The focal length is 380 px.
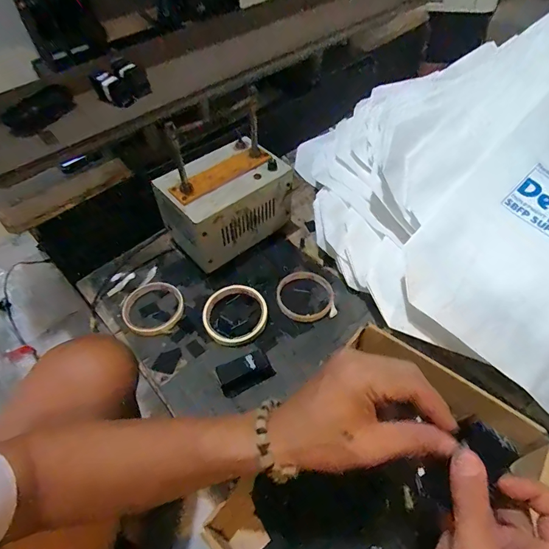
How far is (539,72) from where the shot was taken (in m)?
0.56

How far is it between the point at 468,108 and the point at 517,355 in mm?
366

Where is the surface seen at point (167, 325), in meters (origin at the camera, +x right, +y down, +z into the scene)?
(-0.148, 0.071, 0.526)

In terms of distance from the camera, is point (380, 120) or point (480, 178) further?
point (380, 120)

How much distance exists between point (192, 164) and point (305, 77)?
41.8cm

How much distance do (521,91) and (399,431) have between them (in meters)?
0.55

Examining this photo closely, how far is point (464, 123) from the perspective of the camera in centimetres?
54.2

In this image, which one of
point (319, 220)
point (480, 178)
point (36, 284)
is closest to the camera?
point (480, 178)

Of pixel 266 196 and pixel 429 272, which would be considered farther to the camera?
pixel 266 196

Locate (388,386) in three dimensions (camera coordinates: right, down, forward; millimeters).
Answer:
(80, 79, 269)

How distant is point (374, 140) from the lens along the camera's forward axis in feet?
1.97

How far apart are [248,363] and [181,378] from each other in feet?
0.29

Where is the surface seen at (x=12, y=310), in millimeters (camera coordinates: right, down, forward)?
(-718, 97, 1042)

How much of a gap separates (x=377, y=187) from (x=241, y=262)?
0.23 m

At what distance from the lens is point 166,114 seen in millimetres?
604

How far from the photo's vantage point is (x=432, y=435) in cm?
27.3

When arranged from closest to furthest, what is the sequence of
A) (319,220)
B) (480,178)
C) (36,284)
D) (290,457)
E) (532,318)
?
(290,457), (532,318), (480,178), (319,220), (36,284)

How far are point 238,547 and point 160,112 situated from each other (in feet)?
1.90

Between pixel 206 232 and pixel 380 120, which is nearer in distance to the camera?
pixel 206 232

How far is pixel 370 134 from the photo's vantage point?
0.61m

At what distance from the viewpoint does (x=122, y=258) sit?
60.5cm

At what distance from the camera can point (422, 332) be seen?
47.4 cm

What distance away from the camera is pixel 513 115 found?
542mm
